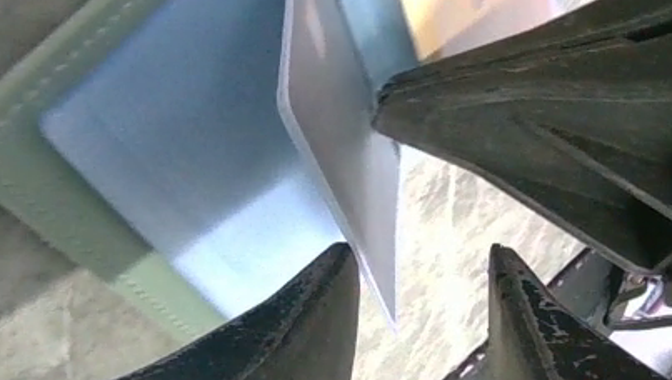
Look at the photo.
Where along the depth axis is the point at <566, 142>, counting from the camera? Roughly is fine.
I'd estimate 6 inches.
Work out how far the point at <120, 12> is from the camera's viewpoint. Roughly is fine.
I'd say 5 inches.
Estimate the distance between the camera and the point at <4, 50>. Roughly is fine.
Looks like 5 inches.
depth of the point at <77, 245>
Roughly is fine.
6 inches from the camera.
